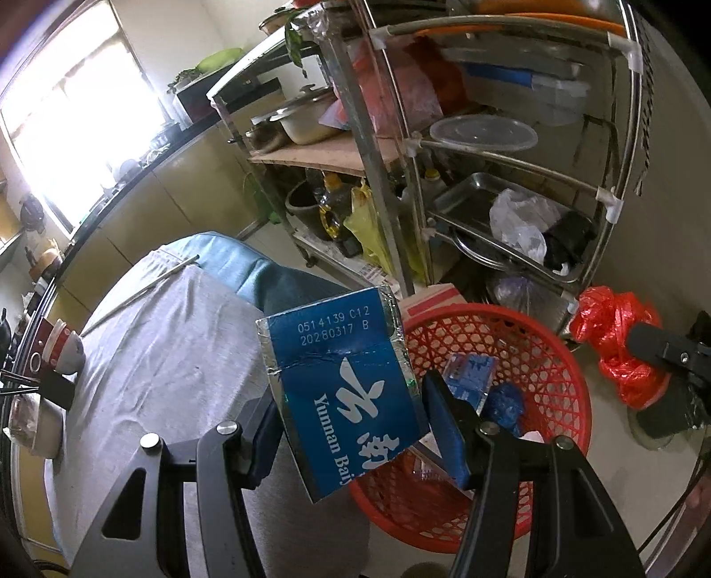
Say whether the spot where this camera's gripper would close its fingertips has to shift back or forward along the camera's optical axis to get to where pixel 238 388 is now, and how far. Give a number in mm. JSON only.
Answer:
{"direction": "forward", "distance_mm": 86}

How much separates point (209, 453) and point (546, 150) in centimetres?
44.7

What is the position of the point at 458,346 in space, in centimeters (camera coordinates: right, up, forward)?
(12.2, -4.9, 30.3)

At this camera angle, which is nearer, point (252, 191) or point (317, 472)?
point (317, 472)

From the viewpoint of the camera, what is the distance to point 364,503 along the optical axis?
0.602ft

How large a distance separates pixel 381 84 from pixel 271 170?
915mm

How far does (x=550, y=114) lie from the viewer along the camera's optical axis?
0.947 ft

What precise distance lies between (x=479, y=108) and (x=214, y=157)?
1.340 metres

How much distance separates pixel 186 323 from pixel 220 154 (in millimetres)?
1330

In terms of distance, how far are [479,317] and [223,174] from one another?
151.8cm

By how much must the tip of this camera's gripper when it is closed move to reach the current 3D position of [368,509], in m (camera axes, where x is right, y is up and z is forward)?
(0.011, -0.134, 0.049)

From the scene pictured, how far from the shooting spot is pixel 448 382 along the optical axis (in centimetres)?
27.1

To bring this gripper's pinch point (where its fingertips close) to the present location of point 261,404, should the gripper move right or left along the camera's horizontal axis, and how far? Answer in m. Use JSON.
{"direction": "left", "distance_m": 0.034}

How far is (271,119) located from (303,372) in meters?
0.739

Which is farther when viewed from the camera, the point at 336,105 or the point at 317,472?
the point at 336,105

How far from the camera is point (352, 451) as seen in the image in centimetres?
8.9

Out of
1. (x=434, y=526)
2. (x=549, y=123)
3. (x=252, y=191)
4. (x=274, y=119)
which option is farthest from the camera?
(x=252, y=191)

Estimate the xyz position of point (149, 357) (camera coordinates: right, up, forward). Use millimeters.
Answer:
(-289, -75, 300)

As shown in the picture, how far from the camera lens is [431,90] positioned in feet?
1.346

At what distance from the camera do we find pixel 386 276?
0.789 meters

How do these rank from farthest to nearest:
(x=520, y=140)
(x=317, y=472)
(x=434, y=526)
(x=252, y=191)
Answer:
1. (x=252, y=191)
2. (x=520, y=140)
3. (x=434, y=526)
4. (x=317, y=472)

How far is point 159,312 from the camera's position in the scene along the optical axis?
35.6 centimetres

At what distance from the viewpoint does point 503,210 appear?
1.369 feet

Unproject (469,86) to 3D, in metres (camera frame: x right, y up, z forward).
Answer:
(0.241, 0.459, 0.398)

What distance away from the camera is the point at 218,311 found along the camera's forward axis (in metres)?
0.283

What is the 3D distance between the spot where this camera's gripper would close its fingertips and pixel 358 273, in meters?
0.717

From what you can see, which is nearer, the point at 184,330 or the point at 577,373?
the point at 577,373
